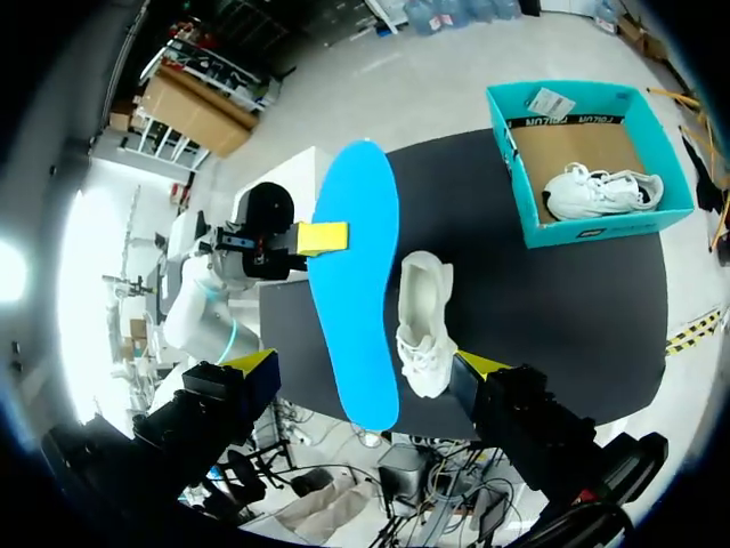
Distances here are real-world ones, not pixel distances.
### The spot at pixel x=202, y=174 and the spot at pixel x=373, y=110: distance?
Roughly 3.82m in a straight line.

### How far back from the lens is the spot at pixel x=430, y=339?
That's 0.38m.

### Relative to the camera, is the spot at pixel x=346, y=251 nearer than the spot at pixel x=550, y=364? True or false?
true

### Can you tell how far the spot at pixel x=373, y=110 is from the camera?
That's 1.62m.

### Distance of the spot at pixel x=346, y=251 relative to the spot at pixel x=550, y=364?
Somewhere around 0.45m.

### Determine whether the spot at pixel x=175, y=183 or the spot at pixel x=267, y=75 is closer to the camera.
It looks like the spot at pixel x=267, y=75 is nearer.

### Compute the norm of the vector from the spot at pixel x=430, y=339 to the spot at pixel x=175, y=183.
roughly 5.41m

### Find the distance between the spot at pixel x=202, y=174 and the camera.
3.60m.

